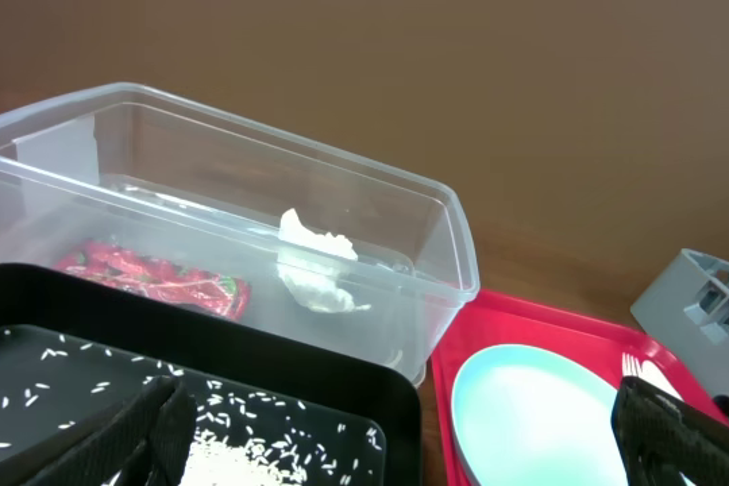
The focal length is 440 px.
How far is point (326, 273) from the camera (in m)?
0.26
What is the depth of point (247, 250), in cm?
25.8
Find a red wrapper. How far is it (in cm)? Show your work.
Location: (204, 290)
Edges: (69, 254), (246, 302)
Size in pixels = sqrt((246 - 69)^2 + (302 - 254)^2) = 183 px
Actual size ≈ 12.7 cm
Distance = focal length * actual size / size in pixels = 440 * 12.7 / 183 = 30.5 cm
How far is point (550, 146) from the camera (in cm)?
59.5
